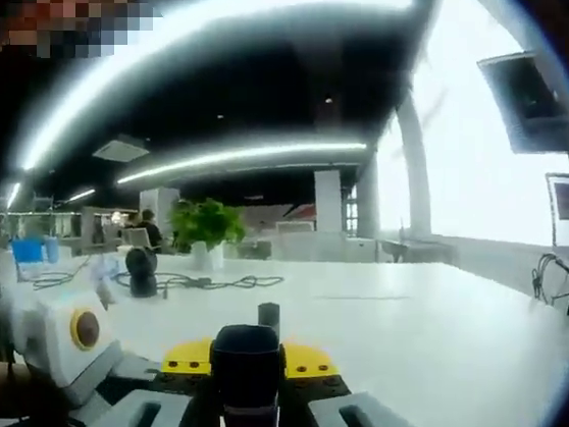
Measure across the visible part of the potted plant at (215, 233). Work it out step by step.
Actual span ≈ 30.0 cm
Opposite edges: (176, 237), (244, 231)
Apparent span = √((244 - 176)² + (237 - 231)²) = 68 px
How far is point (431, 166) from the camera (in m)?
1.542
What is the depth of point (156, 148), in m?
3.519
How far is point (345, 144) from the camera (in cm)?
359.8
